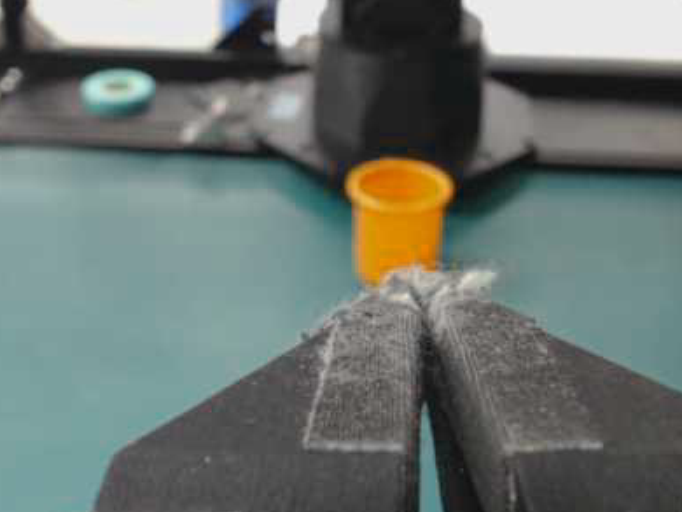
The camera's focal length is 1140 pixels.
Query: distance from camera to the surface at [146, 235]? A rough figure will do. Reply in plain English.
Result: It's 70 centimeters away.
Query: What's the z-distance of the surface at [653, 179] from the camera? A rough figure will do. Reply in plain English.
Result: The camera is 79 centimeters from the surface at [653, 179].
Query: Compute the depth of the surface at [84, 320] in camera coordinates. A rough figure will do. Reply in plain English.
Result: It's 62 centimeters away.
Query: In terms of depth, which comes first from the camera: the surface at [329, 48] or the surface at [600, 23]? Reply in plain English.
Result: The surface at [329, 48] is closer to the camera.
